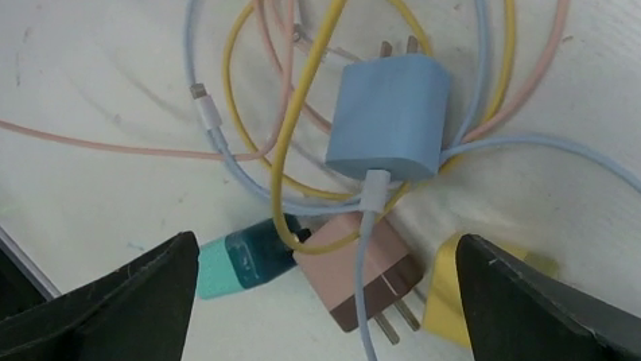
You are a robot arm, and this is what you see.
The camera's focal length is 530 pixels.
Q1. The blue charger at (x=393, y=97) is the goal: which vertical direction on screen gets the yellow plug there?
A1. Up.

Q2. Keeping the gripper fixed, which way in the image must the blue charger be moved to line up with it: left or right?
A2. Left.

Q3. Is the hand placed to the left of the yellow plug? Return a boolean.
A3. True

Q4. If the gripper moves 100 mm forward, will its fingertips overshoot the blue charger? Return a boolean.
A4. True

